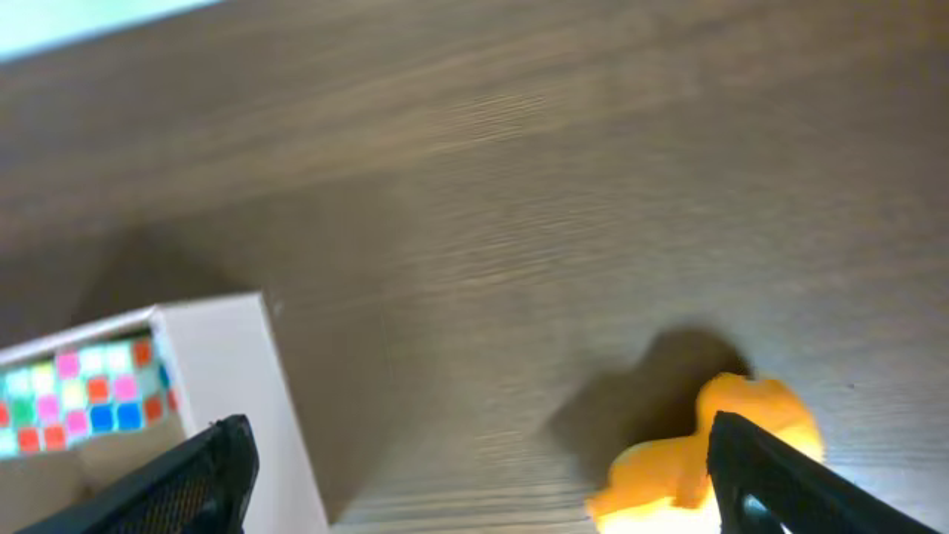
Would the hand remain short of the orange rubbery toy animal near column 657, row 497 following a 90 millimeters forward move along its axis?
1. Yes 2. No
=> 1.
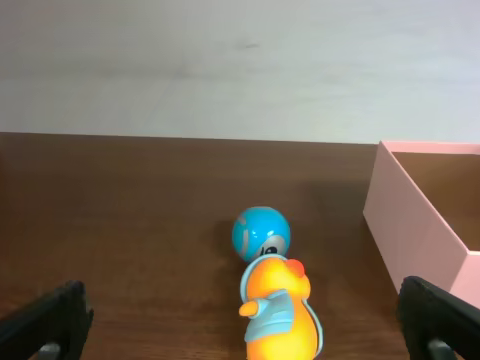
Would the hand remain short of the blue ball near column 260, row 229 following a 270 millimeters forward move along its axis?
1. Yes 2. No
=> 2.
